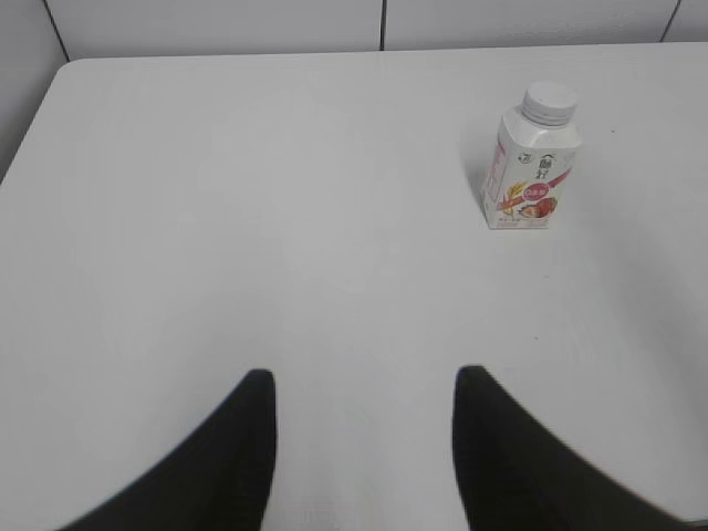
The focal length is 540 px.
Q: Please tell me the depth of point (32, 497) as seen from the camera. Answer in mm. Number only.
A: 336
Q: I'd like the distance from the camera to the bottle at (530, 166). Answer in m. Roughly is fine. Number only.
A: 0.43
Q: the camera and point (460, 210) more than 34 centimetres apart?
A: Yes
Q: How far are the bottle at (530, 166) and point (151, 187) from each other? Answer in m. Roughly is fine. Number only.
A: 0.35
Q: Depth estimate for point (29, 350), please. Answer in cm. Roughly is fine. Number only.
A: 41
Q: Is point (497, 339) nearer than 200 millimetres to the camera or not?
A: No
